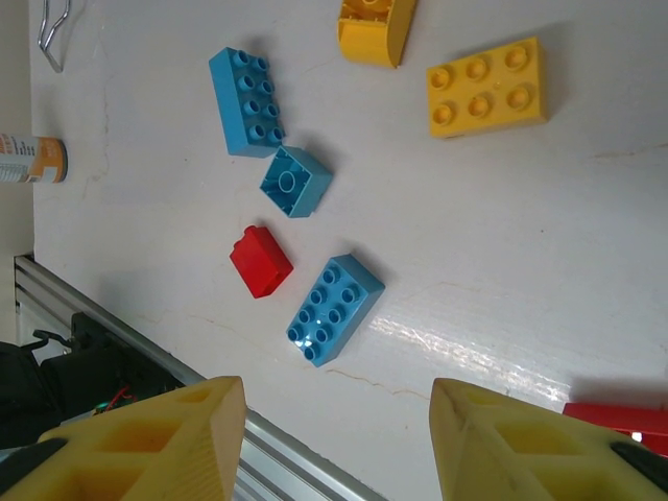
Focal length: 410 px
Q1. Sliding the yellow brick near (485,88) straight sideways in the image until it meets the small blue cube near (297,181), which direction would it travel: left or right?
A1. left

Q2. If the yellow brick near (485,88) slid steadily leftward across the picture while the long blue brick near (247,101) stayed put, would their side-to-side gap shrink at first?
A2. yes

